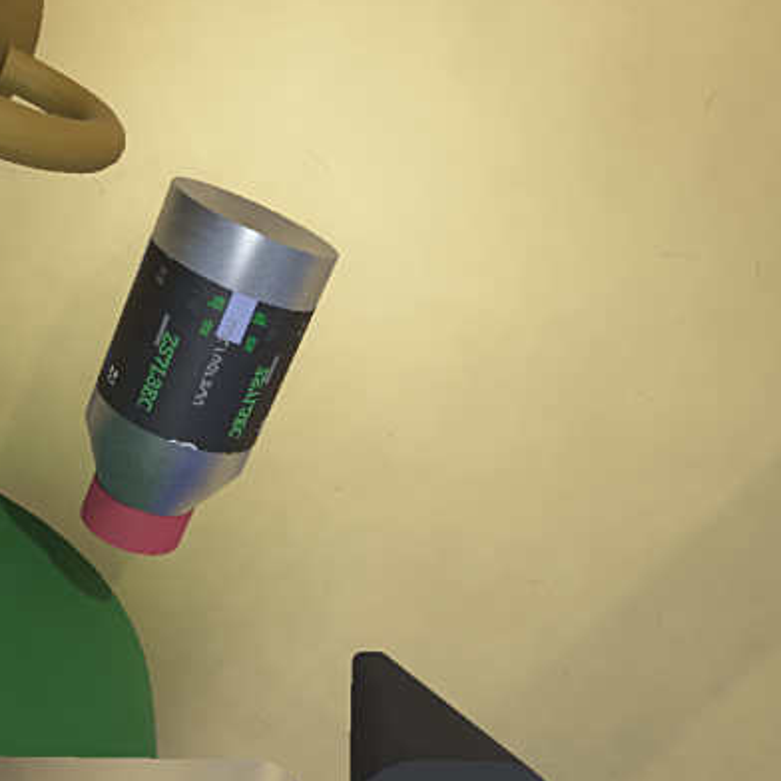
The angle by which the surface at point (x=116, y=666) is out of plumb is 8 deg.
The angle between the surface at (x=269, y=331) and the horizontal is 36 deg.
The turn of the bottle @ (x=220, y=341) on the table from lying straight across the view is 64 deg.
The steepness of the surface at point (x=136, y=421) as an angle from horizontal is 23 deg.
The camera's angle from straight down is 19 deg.
